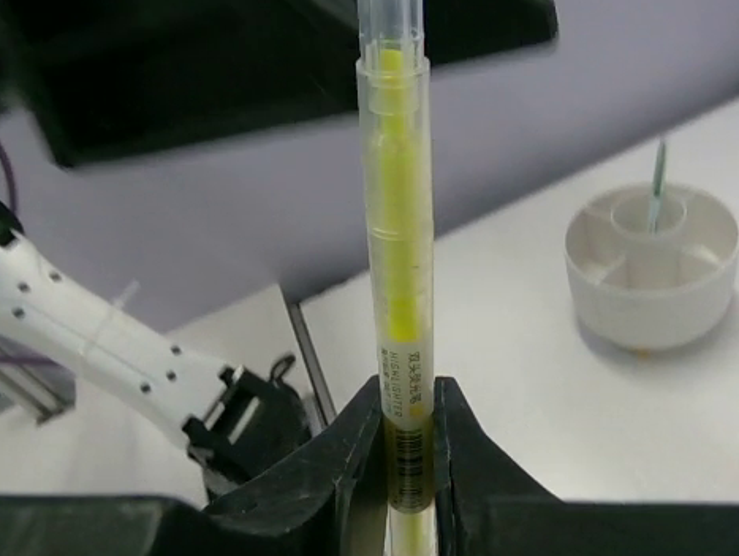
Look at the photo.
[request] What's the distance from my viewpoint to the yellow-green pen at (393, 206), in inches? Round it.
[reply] Close to 4 in.
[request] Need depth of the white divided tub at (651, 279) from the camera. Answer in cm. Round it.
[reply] Estimated at 52 cm.
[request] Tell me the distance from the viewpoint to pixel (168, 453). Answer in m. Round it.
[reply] About 0.66 m from the camera.
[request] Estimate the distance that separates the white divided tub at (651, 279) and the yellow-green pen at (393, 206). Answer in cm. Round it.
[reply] I get 49 cm.
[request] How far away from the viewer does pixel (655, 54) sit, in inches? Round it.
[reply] Maybe 30 in.
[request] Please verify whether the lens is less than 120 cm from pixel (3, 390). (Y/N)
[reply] Y
